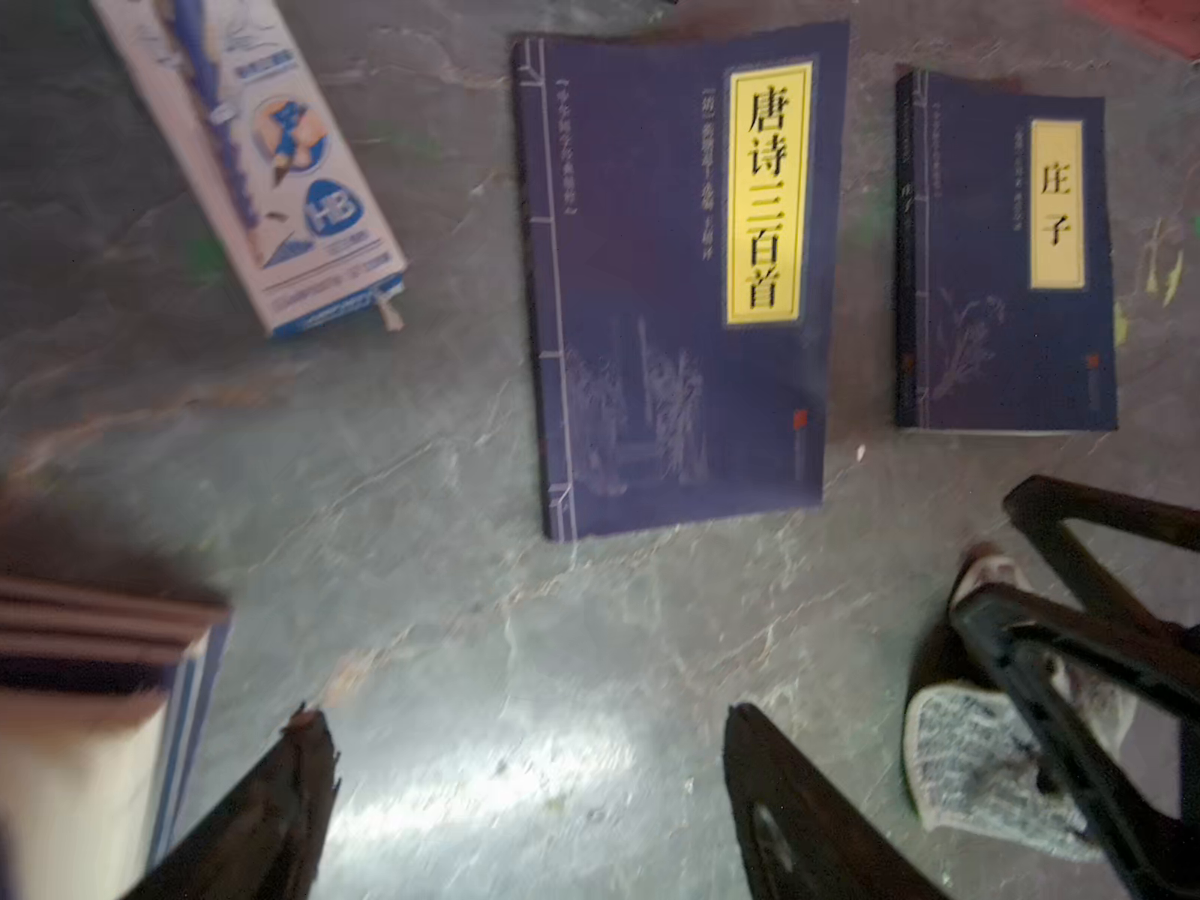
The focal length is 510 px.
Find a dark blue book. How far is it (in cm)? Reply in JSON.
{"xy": [678, 145], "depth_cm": 20.9}
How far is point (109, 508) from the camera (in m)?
0.15
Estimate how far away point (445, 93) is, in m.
0.19
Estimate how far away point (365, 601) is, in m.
0.18
